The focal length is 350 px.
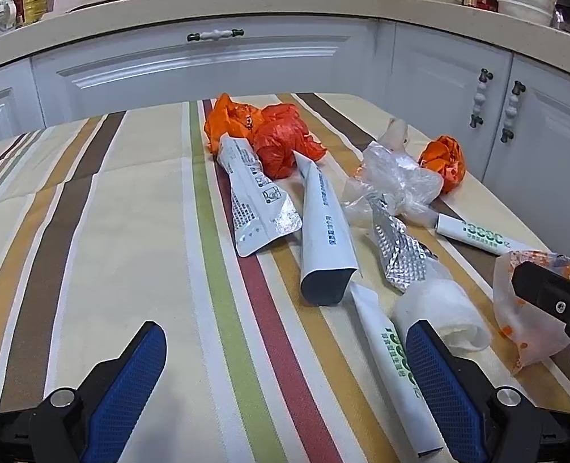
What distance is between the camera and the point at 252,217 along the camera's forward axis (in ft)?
0.71

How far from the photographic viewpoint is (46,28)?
46.6cm

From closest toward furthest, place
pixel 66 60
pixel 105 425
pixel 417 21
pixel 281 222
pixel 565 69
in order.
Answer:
1. pixel 105 425
2. pixel 281 222
3. pixel 565 69
4. pixel 66 60
5. pixel 417 21

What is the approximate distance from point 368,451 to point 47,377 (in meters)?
0.15

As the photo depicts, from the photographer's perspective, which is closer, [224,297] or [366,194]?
[224,297]

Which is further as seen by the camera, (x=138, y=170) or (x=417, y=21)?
(x=417, y=21)

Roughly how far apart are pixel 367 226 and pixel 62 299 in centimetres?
20.3

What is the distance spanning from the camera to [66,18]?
18.59 inches

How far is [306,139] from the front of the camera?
0.981 feet

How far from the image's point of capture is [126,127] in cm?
40.3

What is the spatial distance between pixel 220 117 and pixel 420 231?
0.20 m

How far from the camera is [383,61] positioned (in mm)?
783

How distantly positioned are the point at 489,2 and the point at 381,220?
1.04 metres

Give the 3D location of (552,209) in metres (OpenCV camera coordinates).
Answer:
(0.463, -0.040, 0.475)

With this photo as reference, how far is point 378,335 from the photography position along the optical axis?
147mm

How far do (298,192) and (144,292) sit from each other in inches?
5.48

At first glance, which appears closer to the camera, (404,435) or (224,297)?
(404,435)

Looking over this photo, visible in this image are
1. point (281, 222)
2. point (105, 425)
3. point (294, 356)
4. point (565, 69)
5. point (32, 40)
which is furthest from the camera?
point (32, 40)

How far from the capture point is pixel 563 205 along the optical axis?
1.483 feet

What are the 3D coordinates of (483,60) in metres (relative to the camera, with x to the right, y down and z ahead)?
(0.369, -0.319, 0.519)

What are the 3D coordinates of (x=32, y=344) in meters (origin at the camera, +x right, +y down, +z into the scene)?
(-0.139, 0.062, 0.148)

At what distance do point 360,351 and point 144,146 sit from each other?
30.4cm

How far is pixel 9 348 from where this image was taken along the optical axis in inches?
5.64
